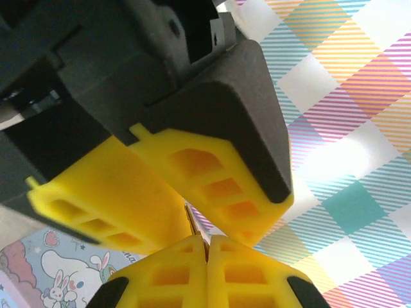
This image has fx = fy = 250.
Q1. Is the tin located at x=45, y=277 located more distant from the camera compared to the surface at x=394, y=234? (yes/no)
A1. no

Q2. Between the tin located at x=45, y=277 and the surface at x=393, y=173, how far is it? Answer in a sentence.
A2. In the real scene, the surface at x=393, y=173 and the tin located at x=45, y=277 are separated by 59.0cm, point to point.

Q3. which is nearer, the surface at x=393, y=173 or the surface at x=54, y=169
Answer in a sentence.
A3. Looking at the surface at x=393, y=173 and the surface at x=54, y=169, what sits nearer the lens is the surface at x=54, y=169.

Q4. how about the surface at x=28, y=271, is it farther than 13cm from the camera
(yes/no)
A4. yes

Q5. Would you say the surface at x=315, y=261 sits under 40cm away from the camera? (yes/no)
A5. no

